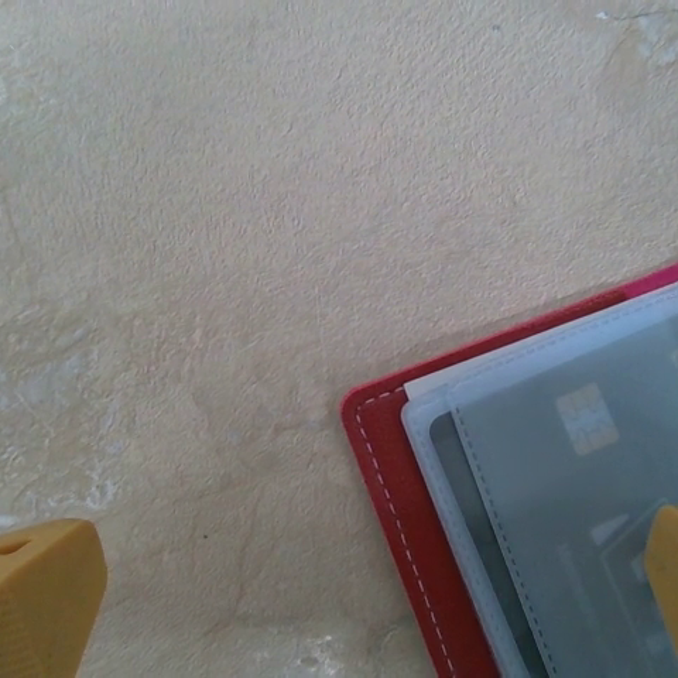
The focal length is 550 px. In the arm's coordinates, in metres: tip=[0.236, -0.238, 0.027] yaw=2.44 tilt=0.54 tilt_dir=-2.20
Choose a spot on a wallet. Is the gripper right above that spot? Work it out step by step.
Wallet: at (521, 455)
Spot straight below the gripper: (371, 520)
Offset right in the image: about 0.026 m
Offset up in the image: about 0.014 m
Image right, in the arm's axes = (cos(yaw), sin(yaw)) = (cos(2.44), sin(2.44)) = (-0.764, 0.645)
Image up, in the arm's axes = (-sin(yaw), cos(yaw)) = (-0.645, -0.764)
Move = offset right * image right + offset up * image up = 0.026 * (-0.764, 0.645) + 0.014 * (-0.645, -0.764) = (-0.029, 0.006) m
Goal = tip + move = (0.236, -0.238) + (-0.029, 0.006) = (0.207, -0.232) m
Distance to move = sqrt((-0.029)^2 + 0.006^2) = 0.030 m
Lined up (within 0.02 m)? 0.030 >= 0.02, so no
